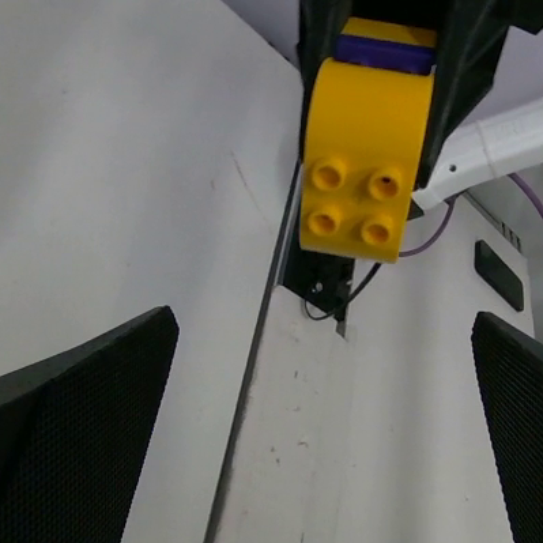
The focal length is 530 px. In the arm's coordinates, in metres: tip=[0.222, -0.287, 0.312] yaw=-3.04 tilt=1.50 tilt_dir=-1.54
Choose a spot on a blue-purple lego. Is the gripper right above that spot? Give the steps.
Blue-purple lego: at (354, 49)
Where the gripper would land: (0, 472)
Offset right in the picture ≈ -0.019 m (measured in the arm's xy plane; from this camera angle, the point appears right of the landing spot)
Offset up in the picture ≈ 0.071 m
Picture right, in the arm's axes = (cos(yaw), sin(yaw)) = (cos(-3.04), sin(-3.04)) = (-0.995, -0.101)
Picture up, in the arm's axes = (-sin(yaw), cos(yaw)) = (0.101, -0.995)
Move = offset right · picture right + offset up · picture up = -0.019 · (-0.995, -0.101) + 0.071 · (0.101, -0.995) = (0.026, -0.069) m
Goal = tip + move = (0.222, -0.287) + (0.026, -0.069) = (0.248, -0.356) m
Length of the move = √(0.026² + (-0.069)²) = 0.074 m
Lined up (within 0.02 m)? 0.074 ≥ 0.02, so no
